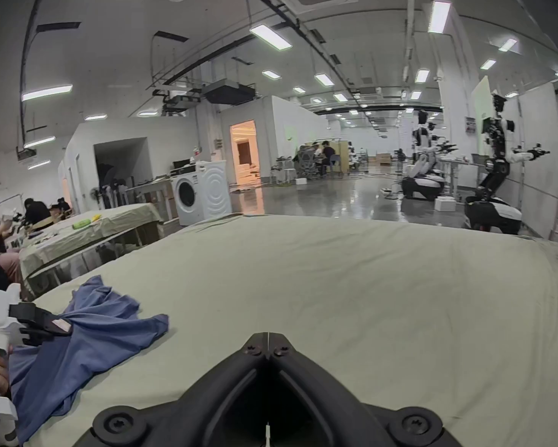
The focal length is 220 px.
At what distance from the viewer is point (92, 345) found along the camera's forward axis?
226 millimetres

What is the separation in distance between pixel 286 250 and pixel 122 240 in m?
1.487

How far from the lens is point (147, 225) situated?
1.626 meters

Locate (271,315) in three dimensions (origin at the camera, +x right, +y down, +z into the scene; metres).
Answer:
(-0.012, 0.162, 0.357)

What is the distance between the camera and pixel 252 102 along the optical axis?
6.940 metres

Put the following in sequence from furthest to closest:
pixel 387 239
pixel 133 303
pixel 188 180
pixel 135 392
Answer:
1. pixel 188 180
2. pixel 387 239
3. pixel 133 303
4. pixel 135 392

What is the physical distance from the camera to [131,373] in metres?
0.220

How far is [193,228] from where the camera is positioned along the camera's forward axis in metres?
1.037

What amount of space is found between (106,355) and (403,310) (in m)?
0.520

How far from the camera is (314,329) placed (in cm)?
31.6

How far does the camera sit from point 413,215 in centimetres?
258.1

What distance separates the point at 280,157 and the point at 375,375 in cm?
733.9

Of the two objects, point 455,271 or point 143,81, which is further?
point 143,81

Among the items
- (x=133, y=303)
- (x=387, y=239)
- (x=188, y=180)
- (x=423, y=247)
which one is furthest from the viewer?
(x=188, y=180)

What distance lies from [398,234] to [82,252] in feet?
5.872

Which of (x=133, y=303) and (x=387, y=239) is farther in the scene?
(x=387, y=239)

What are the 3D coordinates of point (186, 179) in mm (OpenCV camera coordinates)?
(-1233, -612, 2723)

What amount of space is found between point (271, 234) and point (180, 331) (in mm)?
519

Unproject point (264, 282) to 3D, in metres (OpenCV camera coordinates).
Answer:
(-0.031, 0.132, 0.470)

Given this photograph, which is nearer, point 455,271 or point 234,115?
point 455,271

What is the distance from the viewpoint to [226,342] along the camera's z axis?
0.979 ft

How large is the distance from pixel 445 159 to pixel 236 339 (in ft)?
12.540

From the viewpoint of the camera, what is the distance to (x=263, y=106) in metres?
6.833
